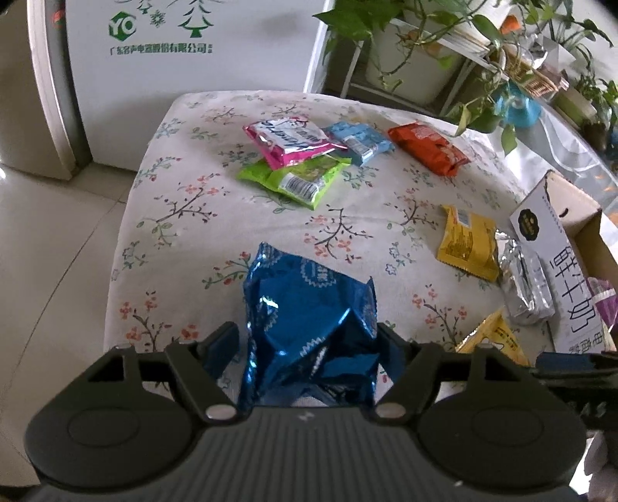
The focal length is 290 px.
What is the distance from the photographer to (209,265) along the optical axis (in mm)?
180

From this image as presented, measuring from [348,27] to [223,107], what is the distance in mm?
184

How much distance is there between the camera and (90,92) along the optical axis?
0.39m

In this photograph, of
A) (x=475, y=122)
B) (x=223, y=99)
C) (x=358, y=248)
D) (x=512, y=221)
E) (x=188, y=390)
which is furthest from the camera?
(x=475, y=122)

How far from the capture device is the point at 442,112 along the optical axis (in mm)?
556

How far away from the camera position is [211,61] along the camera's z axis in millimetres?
341

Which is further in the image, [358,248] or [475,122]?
[475,122]

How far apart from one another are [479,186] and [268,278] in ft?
1.11

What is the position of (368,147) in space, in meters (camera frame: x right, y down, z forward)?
(0.065, -0.116, 0.279)

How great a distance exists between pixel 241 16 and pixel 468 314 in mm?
440

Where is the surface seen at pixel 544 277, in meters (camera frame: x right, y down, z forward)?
(0.237, 0.018, 0.211)

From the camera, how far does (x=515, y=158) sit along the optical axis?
0.47m

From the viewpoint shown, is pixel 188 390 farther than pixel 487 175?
No

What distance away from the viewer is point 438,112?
1.875 feet

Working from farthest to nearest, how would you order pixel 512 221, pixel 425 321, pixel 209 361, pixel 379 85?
pixel 379 85 > pixel 512 221 > pixel 425 321 > pixel 209 361

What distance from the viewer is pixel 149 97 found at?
39.9 centimetres

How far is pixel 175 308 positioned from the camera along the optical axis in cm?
15.8

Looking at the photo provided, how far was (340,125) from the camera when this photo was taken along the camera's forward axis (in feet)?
0.95

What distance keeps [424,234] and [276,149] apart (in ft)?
0.48

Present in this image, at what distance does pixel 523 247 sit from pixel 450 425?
0.823 feet

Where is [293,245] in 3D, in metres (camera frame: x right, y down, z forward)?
(-0.009, -0.010, 0.202)

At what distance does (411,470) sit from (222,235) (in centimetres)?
18.1
